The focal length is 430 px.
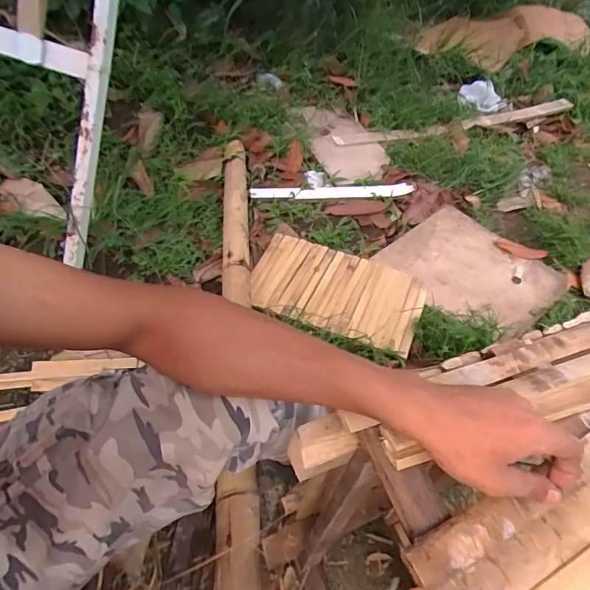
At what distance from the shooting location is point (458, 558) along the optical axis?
31.3 cm

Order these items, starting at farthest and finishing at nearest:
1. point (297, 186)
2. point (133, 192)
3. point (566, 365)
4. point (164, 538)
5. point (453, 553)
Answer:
point (297, 186), point (133, 192), point (164, 538), point (566, 365), point (453, 553)

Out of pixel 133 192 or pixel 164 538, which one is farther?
pixel 133 192

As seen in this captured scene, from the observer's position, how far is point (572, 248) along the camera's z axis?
1.344 metres

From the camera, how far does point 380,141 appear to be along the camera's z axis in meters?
1.737

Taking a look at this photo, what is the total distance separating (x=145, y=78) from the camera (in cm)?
147.9

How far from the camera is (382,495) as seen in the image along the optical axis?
0.753 meters

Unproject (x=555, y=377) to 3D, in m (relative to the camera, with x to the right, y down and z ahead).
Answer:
(0.264, 0.084, 0.437)

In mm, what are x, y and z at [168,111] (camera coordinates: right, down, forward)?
(-424, -615, 1446)

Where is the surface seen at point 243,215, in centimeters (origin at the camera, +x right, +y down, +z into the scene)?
(-14.9, -22.7, 123.6)

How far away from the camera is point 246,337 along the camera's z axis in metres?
0.342

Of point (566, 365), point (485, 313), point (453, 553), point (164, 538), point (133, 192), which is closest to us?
point (453, 553)

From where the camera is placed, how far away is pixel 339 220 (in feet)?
4.530

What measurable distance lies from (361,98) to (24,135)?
50.44 inches

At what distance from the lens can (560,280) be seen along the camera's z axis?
1.288m

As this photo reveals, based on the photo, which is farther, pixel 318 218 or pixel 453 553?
pixel 318 218

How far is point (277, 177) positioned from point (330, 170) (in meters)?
0.214

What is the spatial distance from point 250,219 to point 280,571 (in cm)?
91.2

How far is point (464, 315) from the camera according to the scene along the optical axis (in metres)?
1.050

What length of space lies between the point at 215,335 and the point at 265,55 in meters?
1.885

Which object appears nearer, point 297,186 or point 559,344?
point 559,344

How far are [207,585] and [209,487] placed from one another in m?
0.434

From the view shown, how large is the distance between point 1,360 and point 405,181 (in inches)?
51.16
